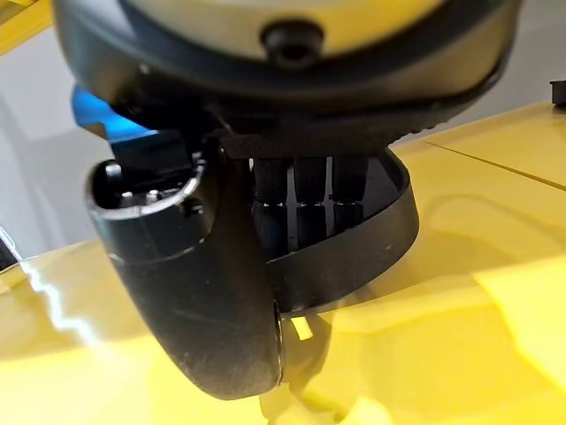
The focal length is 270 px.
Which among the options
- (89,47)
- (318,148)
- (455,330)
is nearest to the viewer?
(89,47)

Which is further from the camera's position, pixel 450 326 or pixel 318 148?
pixel 450 326

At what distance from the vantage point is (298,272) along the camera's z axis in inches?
3.36

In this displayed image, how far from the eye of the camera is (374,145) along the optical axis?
71 millimetres

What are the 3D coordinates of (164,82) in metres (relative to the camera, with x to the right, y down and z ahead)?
(-0.020, -0.023, 0.045)

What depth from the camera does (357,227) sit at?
0.087 m

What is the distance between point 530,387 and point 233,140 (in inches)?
3.91

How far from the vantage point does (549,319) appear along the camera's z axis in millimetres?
84

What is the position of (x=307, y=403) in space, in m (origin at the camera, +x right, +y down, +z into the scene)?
(0.008, 0.059, 0.086)

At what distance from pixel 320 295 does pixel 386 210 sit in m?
0.036

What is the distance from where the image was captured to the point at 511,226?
134mm

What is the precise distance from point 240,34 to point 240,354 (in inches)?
2.46

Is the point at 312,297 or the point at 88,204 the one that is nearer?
the point at 88,204

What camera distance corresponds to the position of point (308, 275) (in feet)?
0.284

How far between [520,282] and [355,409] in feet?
0.259

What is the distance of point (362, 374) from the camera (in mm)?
89

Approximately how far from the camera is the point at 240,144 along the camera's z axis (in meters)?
0.065

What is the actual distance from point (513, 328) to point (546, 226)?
7.2 cm

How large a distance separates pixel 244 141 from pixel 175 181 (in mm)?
20

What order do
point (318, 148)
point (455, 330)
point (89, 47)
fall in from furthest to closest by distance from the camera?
point (455, 330)
point (318, 148)
point (89, 47)

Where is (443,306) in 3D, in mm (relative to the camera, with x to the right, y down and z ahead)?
(62, 33, 102)

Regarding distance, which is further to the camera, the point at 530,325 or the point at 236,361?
the point at 530,325

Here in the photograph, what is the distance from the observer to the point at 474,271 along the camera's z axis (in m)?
0.113
